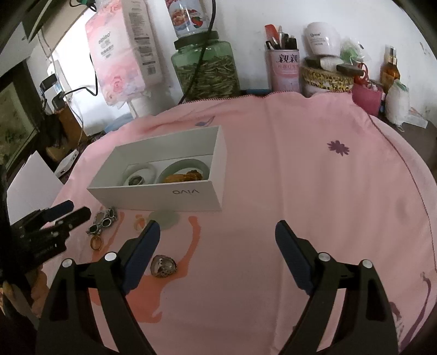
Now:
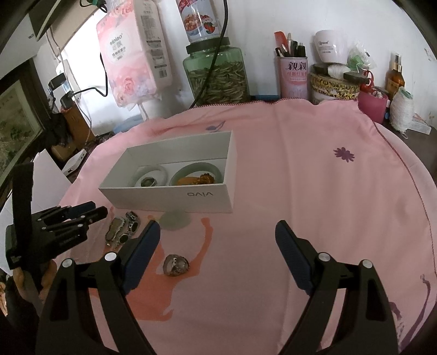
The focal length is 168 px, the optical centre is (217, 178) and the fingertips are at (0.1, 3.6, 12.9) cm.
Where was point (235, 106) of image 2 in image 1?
[224, 101]
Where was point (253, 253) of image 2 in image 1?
[243, 253]
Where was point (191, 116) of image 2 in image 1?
[180, 112]
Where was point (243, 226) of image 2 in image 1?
[232, 225]
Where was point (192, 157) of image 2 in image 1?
[180, 154]
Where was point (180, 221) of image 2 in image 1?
[167, 220]
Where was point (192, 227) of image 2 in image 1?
[180, 226]
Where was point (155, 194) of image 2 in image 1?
[142, 193]
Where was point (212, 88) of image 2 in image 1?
[201, 83]
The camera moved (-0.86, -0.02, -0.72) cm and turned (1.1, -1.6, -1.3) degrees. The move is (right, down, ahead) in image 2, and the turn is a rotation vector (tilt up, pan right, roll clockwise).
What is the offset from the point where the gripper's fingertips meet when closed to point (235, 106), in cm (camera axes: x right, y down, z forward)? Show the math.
Match in image 1: (224, 101)
Lens distortion: small
With the camera's turn undone = (224, 101) rotated by (-1.1, 1.6, 1.3) degrees = (230, 105)
Shift in x = 230 − 235 = -5 px, too small to triangulate
Estimated depth ≈ 27.9 cm
Right of the camera ≈ 3.2 cm
Down from the camera ≈ -12.9 cm
Offset = (right, down, depth) − fingertips = (3.2, -12.9, 27.9) − (0.1, 3.6, 12.9) = (3.1, -16.5, 15.0) cm
Would the fingertips close on that exact spot? no
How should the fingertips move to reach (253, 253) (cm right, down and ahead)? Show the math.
Match in image 1: (243, 253)
Lens distortion: small
With the camera's turn undone = (243, 253) rotated by (-1.1, 1.6, 1.3) degrees = (246, 258)
Shift in x = 246 − 253 = -7 px, too small to triangulate
Estimated depth ≈ 14.2 cm
Right of the camera ≈ 3.3 cm
Down from the camera ≈ 6.9 cm
Offset = (right, down, depth) − fingertips = (3.3, 6.9, 14.2) − (0.1, 3.6, 12.9) = (3.2, 3.3, 1.3) cm
Would the fingertips close on that exact spot? no
